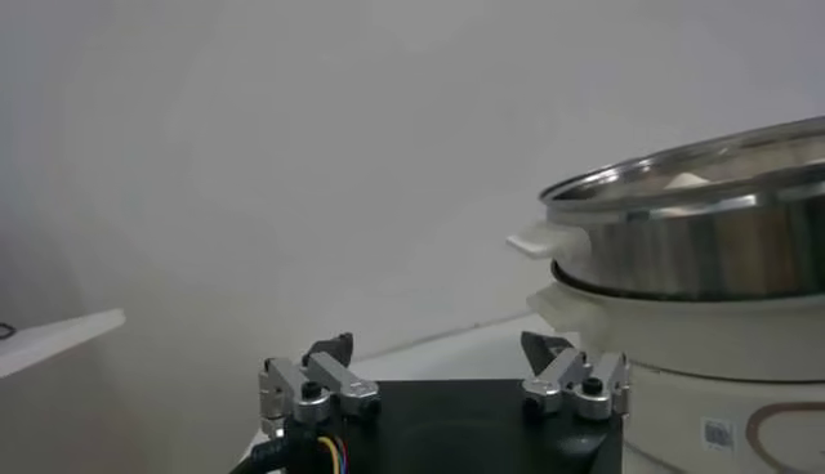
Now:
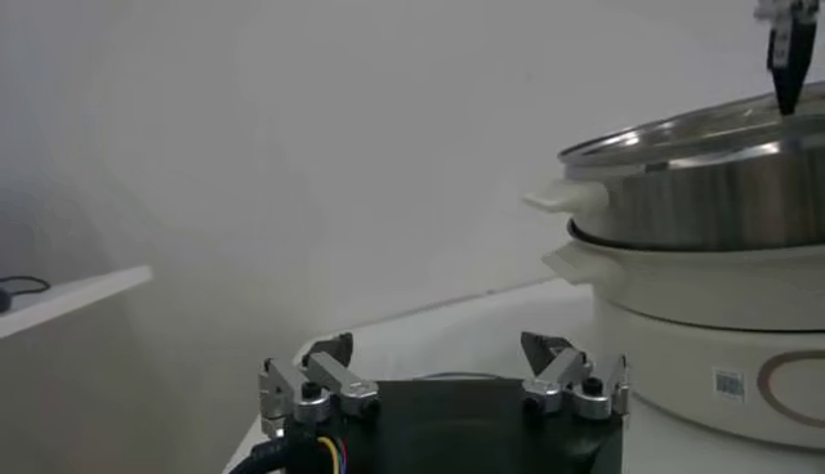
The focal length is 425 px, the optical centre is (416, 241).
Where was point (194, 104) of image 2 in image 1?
[173, 140]
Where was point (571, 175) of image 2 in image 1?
[553, 219]
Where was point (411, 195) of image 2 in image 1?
[395, 228]
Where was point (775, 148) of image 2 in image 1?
[752, 201]
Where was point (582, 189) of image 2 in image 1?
[564, 235]
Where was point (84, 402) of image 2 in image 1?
[49, 450]
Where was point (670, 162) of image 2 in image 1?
[651, 212]
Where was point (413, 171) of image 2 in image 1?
[396, 205]
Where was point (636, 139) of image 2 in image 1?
[615, 177]
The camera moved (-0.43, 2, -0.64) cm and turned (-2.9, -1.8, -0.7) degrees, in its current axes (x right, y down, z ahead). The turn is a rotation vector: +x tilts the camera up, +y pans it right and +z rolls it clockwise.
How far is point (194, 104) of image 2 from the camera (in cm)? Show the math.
Match in image 1: (173, 140)
Lens distortion: small
With the camera's turn undone = (173, 140) rotated by (2.9, 1.8, 0.7) degrees = (189, 116)
Disparity in y = 116 - 104 = 12 px
Pixels from centre = 116 - 241 = -125 px
Depth = (focal length · move down - pixels from centre · move ahead) / disparity = (425 · 2 - (-125) · (-0.64)) / 12 = (850 - 80) / 12 = 770 / 12 = 64.2 cm
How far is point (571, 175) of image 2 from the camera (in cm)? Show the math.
Match in image 1: (553, 219)
Lens distortion: small
With the camera's turn undone = (553, 219) rotated by (2.9, 1.8, 0.7) degrees = (569, 199)
Disparity in y = 199 - 175 = 24 px
Pixels from centre = 199 - 241 = -42 px
Depth = (focal length · move down - pixels from centre · move ahead) / disparity = (425 · 2 - (-42) · (-0.64)) / 24 = (850 - 26.88) / 24 = 823.12 / 24 = 34.3 cm
